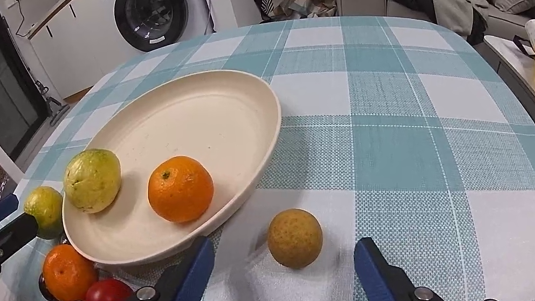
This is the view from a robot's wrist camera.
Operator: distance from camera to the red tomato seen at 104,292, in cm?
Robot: About 10.2 centimetres.
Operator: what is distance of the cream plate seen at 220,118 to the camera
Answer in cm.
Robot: Its depth is about 21.6 centimetres.
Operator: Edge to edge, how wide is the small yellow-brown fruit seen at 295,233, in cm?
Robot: Roughly 2.6 centimetres.
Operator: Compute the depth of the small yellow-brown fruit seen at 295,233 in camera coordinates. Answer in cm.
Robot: 11.5 centimetres from the camera.
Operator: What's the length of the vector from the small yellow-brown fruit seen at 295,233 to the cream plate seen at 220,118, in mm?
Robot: Roughly 141 millimetres.
